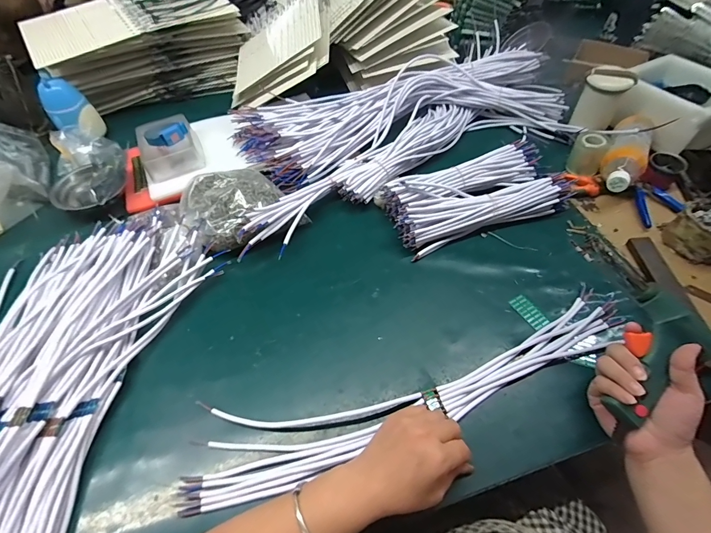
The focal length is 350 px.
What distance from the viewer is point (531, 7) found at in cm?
104.9

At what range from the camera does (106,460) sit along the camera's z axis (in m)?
0.40

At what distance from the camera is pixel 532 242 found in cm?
58.6

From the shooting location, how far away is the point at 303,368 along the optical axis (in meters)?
0.47

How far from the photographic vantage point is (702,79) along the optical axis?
73.0 cm

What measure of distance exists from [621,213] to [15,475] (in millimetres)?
911

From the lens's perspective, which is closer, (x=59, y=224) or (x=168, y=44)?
(x=59, y=224)

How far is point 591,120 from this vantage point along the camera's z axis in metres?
0.75

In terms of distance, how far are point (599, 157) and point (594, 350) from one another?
14.99 inches

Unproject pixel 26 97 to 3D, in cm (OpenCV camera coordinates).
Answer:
(-72.1, -37.0, 77.1)

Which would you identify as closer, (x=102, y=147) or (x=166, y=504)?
(x=166, y=504)

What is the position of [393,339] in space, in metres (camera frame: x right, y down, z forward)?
(0.052, 0.101, 0.487)

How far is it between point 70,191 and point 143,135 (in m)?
0.17

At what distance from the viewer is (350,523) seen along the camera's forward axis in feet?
1.04

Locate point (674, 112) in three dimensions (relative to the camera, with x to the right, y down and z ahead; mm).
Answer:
(588, -285, 648)

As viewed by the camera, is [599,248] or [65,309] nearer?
[599,248]

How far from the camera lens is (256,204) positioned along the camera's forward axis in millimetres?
578

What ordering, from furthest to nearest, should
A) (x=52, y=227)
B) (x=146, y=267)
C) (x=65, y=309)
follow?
1. (x=52, y=227)
2. (x=146, y=267)
3. (x=65, y=309)

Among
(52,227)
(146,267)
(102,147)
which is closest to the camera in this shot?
(146,267)

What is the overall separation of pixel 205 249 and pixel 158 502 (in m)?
0.34

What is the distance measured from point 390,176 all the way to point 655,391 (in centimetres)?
49.2

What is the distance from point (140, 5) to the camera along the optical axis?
2.605 feet

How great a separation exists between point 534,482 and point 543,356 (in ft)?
0.57
